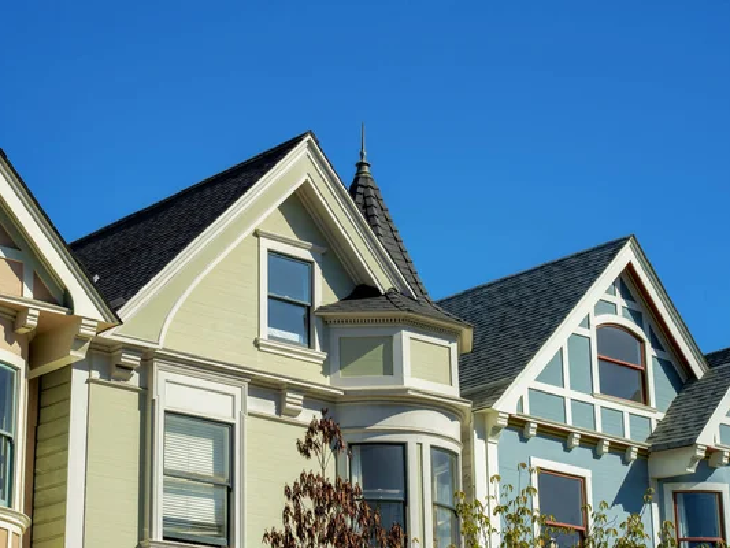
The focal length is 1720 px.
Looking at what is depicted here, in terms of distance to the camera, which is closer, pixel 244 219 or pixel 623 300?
pixel 244 219

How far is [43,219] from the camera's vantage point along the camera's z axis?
72.1 feet

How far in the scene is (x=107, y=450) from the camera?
22.7 metres

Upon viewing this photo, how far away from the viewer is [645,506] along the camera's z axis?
96.2ft

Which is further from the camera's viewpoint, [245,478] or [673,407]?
[673,407]

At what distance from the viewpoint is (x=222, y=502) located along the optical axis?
2364 centimetres

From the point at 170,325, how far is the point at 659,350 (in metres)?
10.8

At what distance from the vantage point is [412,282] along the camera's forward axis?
27.6 m

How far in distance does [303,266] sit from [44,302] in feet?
17.3

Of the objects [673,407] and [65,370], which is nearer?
[65,370]

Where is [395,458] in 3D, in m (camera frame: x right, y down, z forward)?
(0.44, 2.71, 25.29)

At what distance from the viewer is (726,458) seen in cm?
2974

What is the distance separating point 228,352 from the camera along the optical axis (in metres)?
24.4

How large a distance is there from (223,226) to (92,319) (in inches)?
136

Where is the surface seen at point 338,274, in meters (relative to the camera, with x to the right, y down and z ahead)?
(-0.40, 0.01, 26.44)

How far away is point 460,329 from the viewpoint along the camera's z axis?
1044 inches

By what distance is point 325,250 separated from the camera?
2625cm

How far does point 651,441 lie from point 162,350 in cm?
1018

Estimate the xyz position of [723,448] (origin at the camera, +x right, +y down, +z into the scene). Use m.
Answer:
(6.16, 3.00, 29.55)

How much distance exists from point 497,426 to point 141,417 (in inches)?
262

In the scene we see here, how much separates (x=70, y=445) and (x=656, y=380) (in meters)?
12.4
